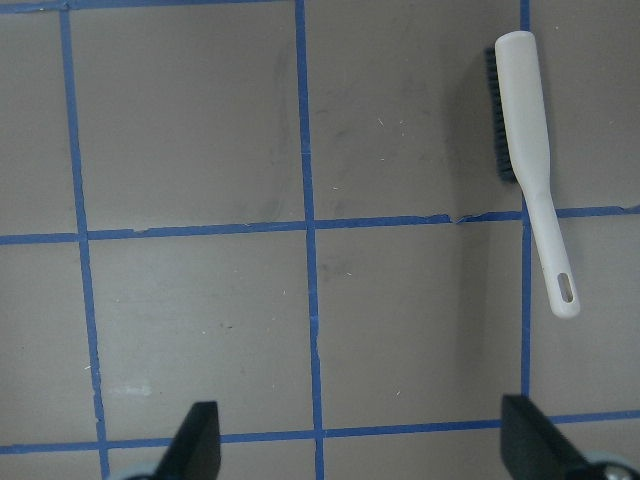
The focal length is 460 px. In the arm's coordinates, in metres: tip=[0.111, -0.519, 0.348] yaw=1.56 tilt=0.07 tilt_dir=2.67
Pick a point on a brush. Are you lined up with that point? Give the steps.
Brush: at (523, 155)
Going straight down, the gripper lands at: (325, 281)
Error right in the picture ≈ 0.193 m
Error up in the picture ≈ 0.127 m
Picture right, in the arm's axes = (cos(yaw), sin(yaw)) = (cos(1.56), sin(1.56)) = (0.011, 1.000)
Picture up, in the arm's axes = (-sin(yaw), cos(yaw)) = (-1.000, 0.011)
Move = error right · picture right + error up · picture up = 0.193 · (0.011, 1.000) + 0.127 · (-1.000, 0.011) = (-0.125, 0.194) m
Target = tip + move = (0.111, -0.519) + (-0.125, 0.194) = (-0.014, -0.325) m
Length of the move = √((-0.125)² + 0.194²) = 0.231 m
Lined up (within 0.02 m)? 0.231 ≥ 0.02, so no
